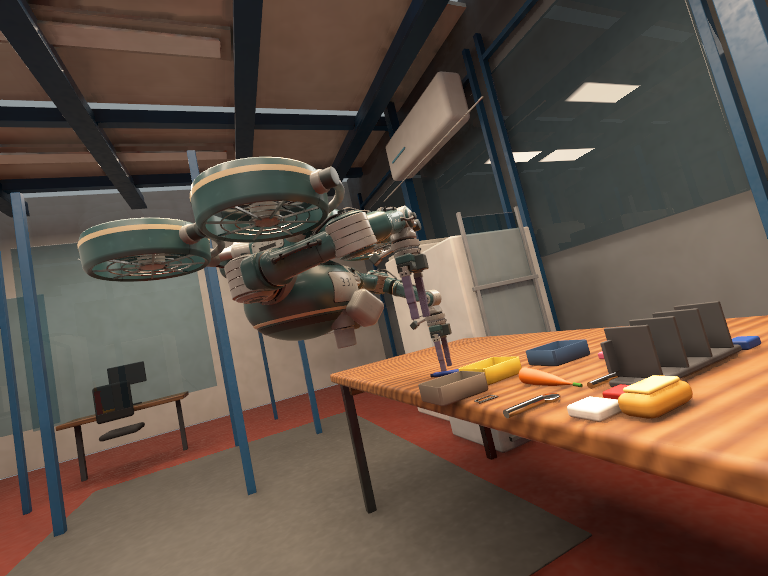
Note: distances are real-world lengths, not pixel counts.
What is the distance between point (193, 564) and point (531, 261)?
2696mm

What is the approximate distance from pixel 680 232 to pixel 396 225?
252.5 cm

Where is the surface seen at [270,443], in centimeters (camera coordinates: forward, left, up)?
(377.4, 119.1, -163.1)

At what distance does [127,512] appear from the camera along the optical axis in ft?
8.92

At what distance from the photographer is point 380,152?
6.19 meters

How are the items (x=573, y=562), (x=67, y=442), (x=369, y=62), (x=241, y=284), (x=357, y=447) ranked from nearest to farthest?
1. (x=241, y=284)
2. (x=573, y=562)
3. (x=357, y=447)
4. (x=369, y=62)
5. (x=67, y=442)

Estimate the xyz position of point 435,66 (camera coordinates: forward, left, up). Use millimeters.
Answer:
(4433, -635, 2730)

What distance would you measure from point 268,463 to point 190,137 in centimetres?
433.5

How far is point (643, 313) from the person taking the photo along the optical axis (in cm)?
267.9

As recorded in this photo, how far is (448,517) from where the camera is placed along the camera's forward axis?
1718mm

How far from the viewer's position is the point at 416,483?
213.9 centimetres

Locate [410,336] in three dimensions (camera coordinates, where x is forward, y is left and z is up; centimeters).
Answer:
(358.2, -26.4, -48.3)

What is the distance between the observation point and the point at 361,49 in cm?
404.6

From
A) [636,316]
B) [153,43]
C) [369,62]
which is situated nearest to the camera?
[636,316]

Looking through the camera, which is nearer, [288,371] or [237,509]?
[237,509]

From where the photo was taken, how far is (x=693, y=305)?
762 millimetres

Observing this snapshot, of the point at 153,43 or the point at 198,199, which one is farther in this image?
the point at 153,43

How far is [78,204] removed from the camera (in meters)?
6.05

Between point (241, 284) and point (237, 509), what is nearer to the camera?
point (241, 284)

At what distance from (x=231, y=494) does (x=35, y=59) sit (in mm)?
3770

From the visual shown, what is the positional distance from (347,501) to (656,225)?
273.0cm

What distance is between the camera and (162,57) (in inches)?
140.76

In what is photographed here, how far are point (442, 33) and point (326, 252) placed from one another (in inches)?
176.98
